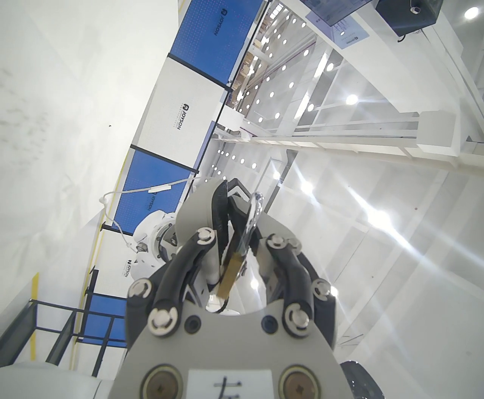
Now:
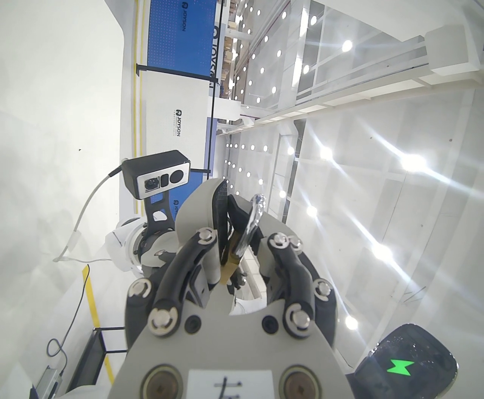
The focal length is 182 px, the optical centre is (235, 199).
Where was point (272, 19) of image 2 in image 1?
[294, 52]
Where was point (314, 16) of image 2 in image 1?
[331, 64]
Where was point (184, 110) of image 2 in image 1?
[191, 107]
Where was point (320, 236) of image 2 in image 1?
hidden
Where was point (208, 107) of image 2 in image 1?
[216, 111]
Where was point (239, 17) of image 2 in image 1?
[266, 39]
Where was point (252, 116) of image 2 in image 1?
[251, 133]
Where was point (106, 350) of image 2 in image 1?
[36, 326]
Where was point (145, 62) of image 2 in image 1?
[170, 50]
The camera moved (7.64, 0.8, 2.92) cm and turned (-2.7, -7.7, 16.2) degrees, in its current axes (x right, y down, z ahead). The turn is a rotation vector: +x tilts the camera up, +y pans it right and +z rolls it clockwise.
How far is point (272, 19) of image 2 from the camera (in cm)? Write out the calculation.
In image 1: (294, 52)
Lens distortion: too large to triangulate
Estimated depth ~ 449.4 cm
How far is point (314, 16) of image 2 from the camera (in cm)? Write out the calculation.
In image 1: (331, 64)
Lens distortion: too large to triangulate
Estimated depth ~ 373.7 cm
